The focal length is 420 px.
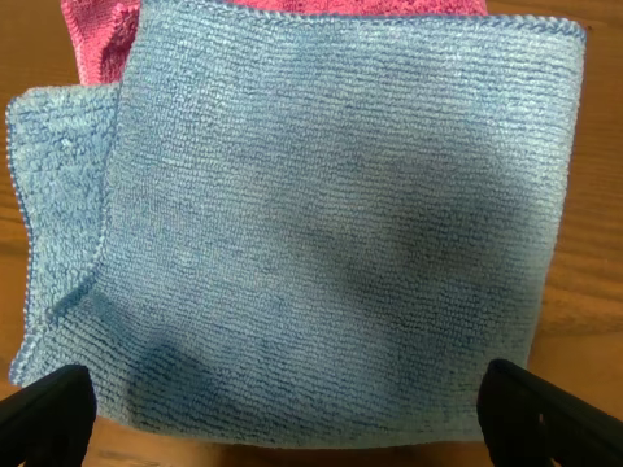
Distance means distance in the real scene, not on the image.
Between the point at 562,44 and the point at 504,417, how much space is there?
0.09 metres

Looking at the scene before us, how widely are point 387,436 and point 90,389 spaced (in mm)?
83

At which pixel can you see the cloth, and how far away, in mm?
[313,222], 125 mm

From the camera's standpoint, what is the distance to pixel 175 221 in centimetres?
12.8

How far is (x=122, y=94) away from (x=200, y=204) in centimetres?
4.1

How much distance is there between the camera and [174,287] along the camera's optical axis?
0.13 metres

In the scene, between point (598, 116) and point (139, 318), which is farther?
point (598, 116)

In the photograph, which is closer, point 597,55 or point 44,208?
point 44,208

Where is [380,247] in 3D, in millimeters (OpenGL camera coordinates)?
(20, -4, -126)

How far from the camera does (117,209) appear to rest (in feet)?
0.43

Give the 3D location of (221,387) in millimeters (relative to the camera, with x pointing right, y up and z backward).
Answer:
(-27, -46, -123)

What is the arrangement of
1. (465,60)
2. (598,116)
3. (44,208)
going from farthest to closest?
(598,116), (44,208), (465,60)

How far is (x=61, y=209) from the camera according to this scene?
0.441ft

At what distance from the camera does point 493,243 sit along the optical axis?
12.1 cm

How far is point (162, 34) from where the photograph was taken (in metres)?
0.12

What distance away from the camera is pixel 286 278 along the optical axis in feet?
0.42

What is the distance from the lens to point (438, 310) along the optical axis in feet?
0.41

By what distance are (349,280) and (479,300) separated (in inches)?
1.46
